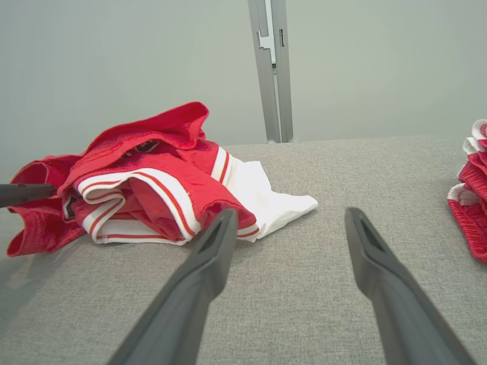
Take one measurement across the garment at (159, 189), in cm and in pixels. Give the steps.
True span ≈ 12.0 cm
Opposite edges: (155, 116), (163, 242)
Span in pixels = √((163 - 155)² + (242 - 116)²) = 126 px
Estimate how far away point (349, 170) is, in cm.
34.5
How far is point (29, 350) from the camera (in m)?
0.19
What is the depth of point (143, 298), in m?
0.21
